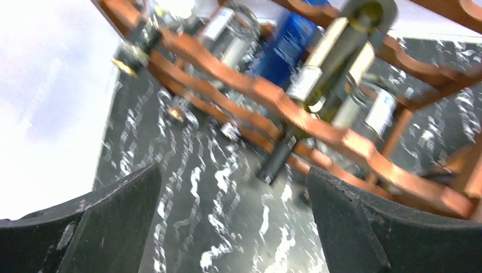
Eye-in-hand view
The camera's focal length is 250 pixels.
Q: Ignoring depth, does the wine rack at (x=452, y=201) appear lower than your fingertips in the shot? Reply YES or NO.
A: YES.
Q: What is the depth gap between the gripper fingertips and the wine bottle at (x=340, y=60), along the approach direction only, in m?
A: About 0.194 m, forward only.
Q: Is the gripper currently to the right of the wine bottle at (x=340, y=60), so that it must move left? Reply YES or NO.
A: NO.
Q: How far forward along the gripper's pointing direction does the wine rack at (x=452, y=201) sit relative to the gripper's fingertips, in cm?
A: Around 0.8 cm forward.
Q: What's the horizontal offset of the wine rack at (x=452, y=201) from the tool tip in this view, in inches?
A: From here, 7.3 in to the right.
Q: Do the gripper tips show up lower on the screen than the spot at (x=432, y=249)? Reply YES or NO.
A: NO.
